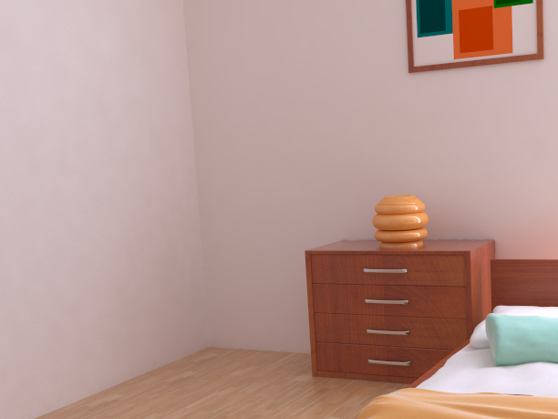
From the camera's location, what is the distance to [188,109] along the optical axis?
15.1 feet

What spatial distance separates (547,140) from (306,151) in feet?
4.07

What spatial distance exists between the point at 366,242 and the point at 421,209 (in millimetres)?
422

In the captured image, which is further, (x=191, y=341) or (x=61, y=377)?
(x=191, y=341)

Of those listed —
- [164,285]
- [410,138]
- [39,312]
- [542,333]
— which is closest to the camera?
[542,333]

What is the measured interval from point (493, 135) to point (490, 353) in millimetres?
1295

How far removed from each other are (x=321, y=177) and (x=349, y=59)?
0.61 meters

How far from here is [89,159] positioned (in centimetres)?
390

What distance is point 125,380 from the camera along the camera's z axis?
405 centimetres

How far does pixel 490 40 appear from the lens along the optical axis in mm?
3758

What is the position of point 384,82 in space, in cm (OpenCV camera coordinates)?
(52, -63, 404)

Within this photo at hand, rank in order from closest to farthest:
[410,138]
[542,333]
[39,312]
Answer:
[542,333], [39,312], [410,138]

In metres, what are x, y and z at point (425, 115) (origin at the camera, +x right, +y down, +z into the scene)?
(0.71, -0.46, 3.95)

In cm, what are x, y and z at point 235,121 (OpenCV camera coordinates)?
(-23, -48, 448)

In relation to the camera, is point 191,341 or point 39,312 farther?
point 191,341

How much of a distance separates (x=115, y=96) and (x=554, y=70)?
2090mm

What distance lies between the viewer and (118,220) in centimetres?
405

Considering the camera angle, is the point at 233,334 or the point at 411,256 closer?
the point at 411,256

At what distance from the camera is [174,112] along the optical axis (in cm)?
448

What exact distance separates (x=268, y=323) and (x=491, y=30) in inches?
76.2

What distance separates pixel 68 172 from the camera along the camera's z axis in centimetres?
377

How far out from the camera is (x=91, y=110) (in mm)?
3918

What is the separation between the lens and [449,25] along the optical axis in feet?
12.6
